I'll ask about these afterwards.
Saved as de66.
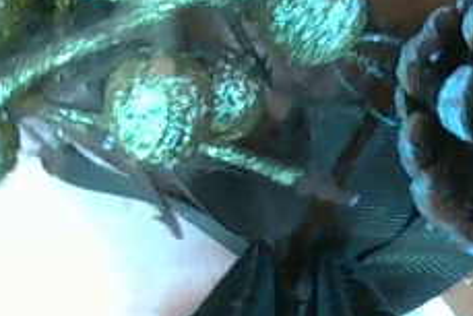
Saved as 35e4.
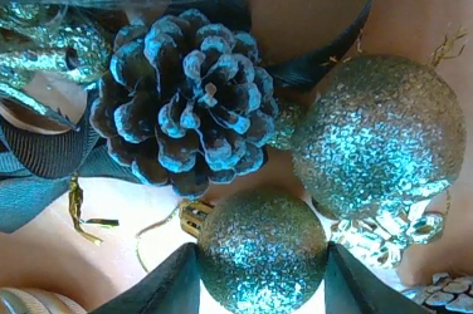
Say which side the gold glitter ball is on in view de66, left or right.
Left
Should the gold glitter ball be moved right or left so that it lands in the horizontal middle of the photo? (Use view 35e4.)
Left
